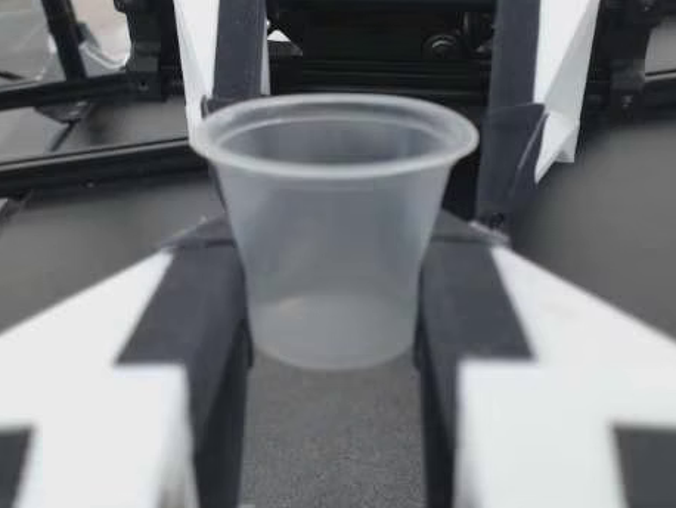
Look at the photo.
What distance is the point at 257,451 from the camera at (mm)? 394 mm or so.
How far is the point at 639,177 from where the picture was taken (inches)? Roughly 21.6 in from the viewpoint.
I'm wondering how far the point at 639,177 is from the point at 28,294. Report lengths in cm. It comes to 36.3 cm.
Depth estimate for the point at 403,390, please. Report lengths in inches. Its depth is about 16.2 in.
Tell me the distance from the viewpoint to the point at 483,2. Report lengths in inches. The camera is 11.3 in from the point at 483,2.
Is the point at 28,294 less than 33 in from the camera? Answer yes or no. Yes.
